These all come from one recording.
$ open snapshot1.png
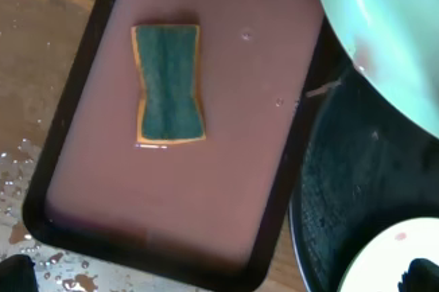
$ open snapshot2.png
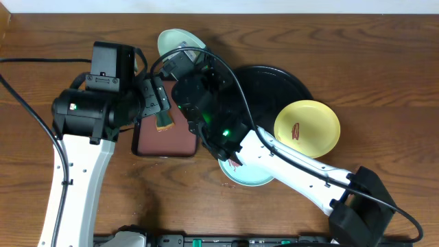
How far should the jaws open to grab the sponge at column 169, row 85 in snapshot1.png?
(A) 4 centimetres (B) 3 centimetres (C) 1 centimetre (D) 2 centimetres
(A)
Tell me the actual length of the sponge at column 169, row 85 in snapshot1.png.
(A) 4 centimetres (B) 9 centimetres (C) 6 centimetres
(B)
